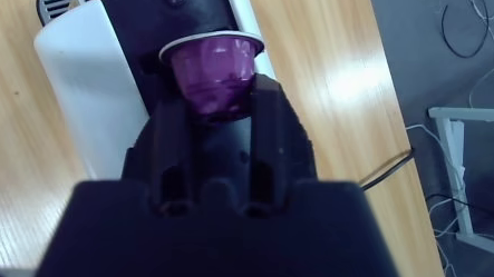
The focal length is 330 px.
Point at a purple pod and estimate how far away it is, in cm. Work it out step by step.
Position in the image: (213, 63)
Edge pixels: (195, 112), (216, 32)
Span in the image = √((216 − 195)² + (112 − 32)²) = 83 px
True span ≈ 2.8 cm
Distance = focal length × true span ÷ span in the image = 330 × 2.8 ÷ 83 = 11.1 cm
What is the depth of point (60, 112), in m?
0.306
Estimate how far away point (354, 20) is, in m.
0.450
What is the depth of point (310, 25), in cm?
42.1
